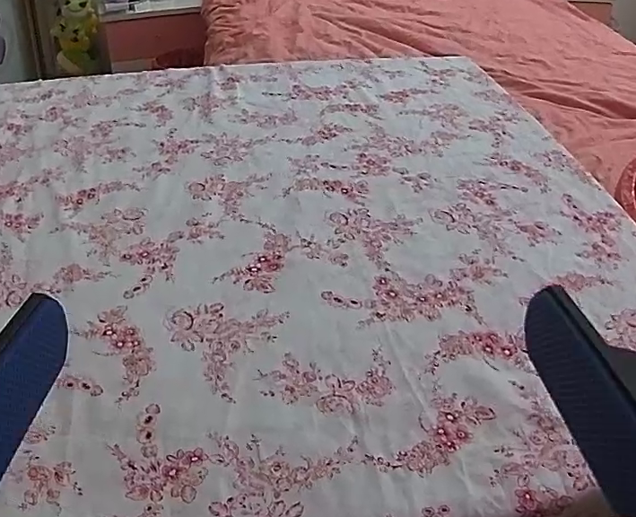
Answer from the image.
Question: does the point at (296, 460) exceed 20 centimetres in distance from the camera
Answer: Yes.

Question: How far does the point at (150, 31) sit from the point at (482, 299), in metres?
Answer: About 2.033 metres.

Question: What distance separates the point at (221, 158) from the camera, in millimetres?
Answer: About 475 millimetres.

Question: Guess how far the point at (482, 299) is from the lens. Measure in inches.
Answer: About 13.3 inches.

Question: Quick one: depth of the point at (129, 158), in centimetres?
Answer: About 47.1 centimetres.

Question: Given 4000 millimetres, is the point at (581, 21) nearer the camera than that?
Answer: Yes.

